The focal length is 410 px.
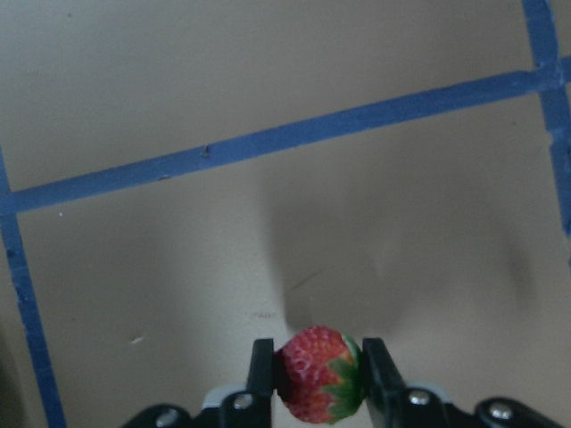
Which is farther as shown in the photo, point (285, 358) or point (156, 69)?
point (156, 69)

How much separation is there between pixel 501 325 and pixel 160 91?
0.170 meters

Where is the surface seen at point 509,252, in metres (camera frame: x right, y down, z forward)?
(0.087, 0.015, 0.162)

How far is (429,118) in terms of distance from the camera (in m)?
0.162

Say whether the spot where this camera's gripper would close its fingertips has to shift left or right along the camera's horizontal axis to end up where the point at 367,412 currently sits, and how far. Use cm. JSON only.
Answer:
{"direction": "right", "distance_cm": 2.1}

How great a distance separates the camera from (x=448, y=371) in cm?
16.8

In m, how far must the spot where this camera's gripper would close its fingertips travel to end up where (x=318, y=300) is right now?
0.026

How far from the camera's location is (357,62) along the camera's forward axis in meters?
0.165

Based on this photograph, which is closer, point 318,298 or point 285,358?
point 285,358

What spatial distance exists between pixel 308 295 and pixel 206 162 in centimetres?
7.1

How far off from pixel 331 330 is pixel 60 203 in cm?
13.2

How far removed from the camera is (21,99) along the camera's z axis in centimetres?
18.6

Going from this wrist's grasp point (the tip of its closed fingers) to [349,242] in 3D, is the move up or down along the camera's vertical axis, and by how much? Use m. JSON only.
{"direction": "up", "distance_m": 0.047}

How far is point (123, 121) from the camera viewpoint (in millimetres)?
180

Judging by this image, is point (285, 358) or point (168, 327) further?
point (168, 327)

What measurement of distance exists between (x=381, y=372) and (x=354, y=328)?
41mm

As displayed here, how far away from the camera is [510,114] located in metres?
0.158

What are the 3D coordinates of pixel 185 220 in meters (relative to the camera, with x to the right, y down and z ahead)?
(-0.044, 0.002, 0.179)

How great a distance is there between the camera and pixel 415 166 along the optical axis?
0.164 m

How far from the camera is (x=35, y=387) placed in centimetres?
19.4

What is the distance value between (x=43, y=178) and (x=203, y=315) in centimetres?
9.6

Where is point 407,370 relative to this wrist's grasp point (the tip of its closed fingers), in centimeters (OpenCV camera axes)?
(3.7, 0.6, 0.9)

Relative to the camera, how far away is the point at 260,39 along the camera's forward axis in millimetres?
170

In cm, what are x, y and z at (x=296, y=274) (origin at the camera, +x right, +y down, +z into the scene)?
(0.4, 2.5, 17.4)
